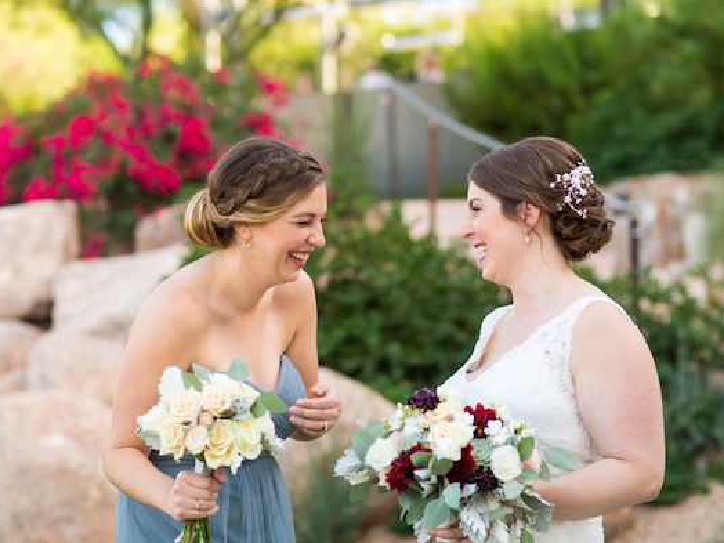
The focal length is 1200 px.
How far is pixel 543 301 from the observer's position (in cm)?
286

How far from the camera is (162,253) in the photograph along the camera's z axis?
7.94 meters

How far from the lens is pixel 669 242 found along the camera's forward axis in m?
10.8

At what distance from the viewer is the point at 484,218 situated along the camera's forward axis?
286 cm

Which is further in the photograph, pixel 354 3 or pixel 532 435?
pixel 354 3

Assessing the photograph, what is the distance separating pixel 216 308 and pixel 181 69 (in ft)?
26.1

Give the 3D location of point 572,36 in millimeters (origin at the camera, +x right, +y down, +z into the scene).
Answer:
(2579, -2875, 14624)

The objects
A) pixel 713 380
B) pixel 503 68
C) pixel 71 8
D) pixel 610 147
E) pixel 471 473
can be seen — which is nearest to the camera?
pixel 471 473

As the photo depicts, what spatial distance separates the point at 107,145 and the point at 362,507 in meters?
4.67

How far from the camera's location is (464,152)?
15359 mm

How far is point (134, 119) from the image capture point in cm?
960

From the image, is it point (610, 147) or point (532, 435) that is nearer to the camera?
point (532, 435)

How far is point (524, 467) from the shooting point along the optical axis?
2.49m

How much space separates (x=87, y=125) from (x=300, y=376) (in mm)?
6537

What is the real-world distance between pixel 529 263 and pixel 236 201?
0.74 metres

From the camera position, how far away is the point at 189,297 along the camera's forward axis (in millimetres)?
3010

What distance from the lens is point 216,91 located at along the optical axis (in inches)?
410

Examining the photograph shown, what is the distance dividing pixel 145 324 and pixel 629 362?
116 centimetres

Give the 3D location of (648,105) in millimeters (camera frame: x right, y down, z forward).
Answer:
(3057, -1768, 12726)

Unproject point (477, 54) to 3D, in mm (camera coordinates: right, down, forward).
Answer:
(1448, -2722, 15006)

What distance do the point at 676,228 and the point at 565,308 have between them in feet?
27.6

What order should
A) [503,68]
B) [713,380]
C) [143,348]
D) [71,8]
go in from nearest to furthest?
[143,348] → [713,380] → [503,68] → [71,8]

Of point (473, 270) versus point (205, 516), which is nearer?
point (205, 516)
